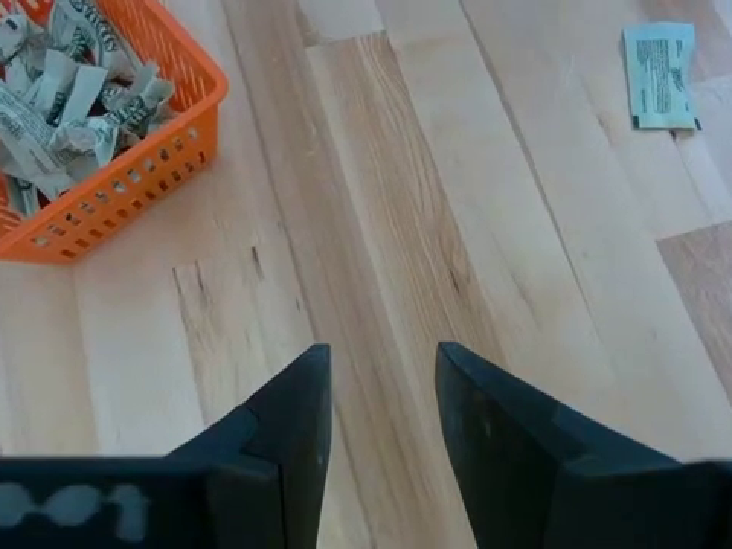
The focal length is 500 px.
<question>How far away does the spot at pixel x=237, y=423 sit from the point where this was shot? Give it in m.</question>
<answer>About 0.07 m from the camera.</answer>
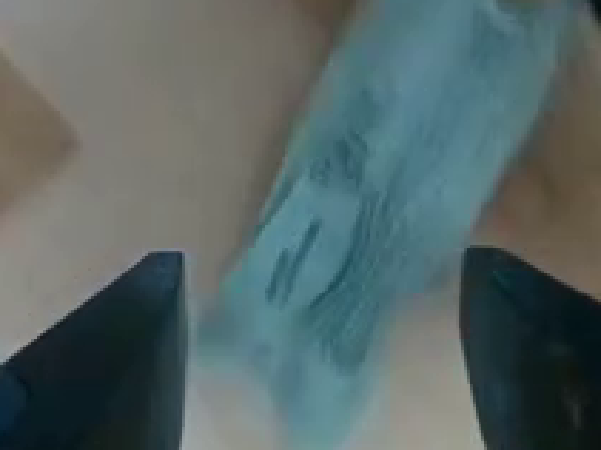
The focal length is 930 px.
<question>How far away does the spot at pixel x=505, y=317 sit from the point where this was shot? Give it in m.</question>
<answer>About 0.09 m from the camera.</answer>
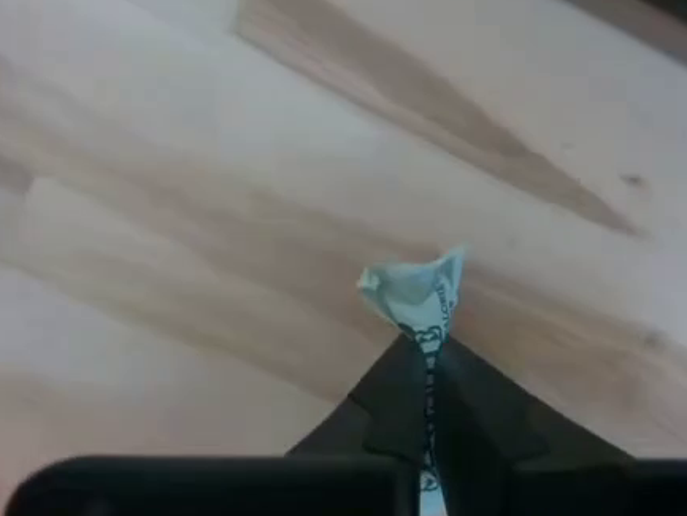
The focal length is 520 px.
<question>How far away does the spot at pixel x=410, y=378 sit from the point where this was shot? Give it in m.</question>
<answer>About 0.08 m from the camera.</answer>
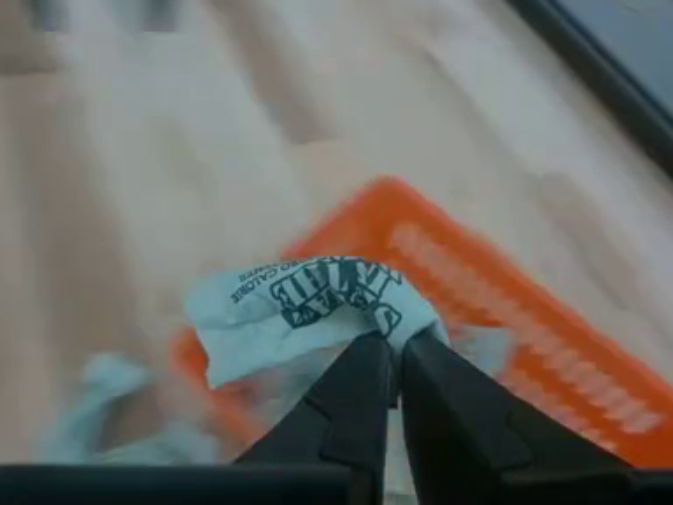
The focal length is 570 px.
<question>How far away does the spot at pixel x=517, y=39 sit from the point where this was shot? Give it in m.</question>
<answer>About 0.41 m from the camera.</answer>
